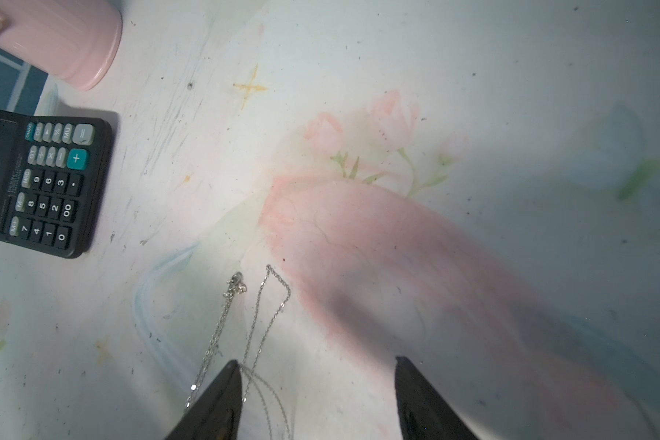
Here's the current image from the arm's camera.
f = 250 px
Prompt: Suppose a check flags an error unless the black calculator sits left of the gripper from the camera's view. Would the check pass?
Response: yes

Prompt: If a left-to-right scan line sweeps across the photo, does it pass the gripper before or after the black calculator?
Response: after

